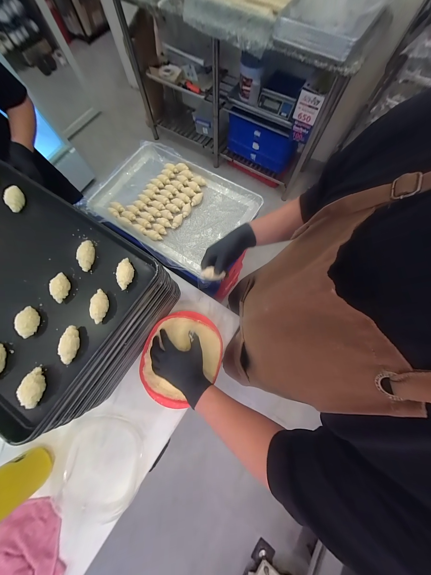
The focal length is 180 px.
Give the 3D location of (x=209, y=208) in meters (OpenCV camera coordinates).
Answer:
(-0.025, -0.322, 0.738)

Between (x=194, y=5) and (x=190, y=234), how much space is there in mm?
1464

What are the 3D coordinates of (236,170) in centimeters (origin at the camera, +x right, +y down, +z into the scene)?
(23.9, -130.1, 202.1)

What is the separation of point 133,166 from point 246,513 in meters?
2.148

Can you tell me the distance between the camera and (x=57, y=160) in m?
1.560

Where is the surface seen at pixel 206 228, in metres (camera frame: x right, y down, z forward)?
(-0.034, -0.230, 0.710)

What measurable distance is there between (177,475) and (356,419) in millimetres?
1640

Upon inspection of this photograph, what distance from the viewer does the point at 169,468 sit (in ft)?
4.144

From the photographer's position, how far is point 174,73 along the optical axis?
1547 millimetres

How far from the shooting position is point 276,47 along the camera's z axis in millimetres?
955

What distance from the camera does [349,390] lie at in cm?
17.8

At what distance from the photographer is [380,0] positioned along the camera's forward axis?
823 millimetres

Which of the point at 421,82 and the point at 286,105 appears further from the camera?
the point at 286,105

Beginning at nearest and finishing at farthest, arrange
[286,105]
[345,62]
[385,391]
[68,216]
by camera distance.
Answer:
[385,391]
[68,216]
[345,62]
[286,105]

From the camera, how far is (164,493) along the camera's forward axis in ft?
3.926

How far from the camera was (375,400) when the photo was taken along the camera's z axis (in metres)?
0.160

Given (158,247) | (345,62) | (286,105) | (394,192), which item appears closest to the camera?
(394,192)

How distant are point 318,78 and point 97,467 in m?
2.018

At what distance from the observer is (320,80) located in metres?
1.056

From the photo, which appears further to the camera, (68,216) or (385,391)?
(68,216)

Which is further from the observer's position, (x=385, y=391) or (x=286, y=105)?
(x=286, y=105)

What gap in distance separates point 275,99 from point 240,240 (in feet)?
5.430

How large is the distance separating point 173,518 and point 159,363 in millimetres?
1498
